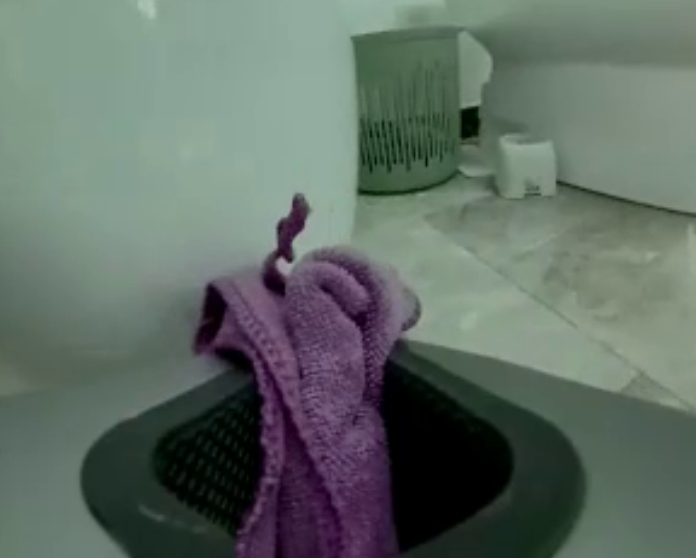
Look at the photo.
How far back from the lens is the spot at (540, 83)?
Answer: 0.594 metres
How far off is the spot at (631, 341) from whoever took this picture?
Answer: 0.310 metres
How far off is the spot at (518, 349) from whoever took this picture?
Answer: 0.339 metres
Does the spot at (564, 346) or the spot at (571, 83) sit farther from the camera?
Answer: the spot at (571, 83)
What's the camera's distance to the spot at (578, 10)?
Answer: 0.407 metres
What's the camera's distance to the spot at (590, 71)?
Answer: 0.487 metres
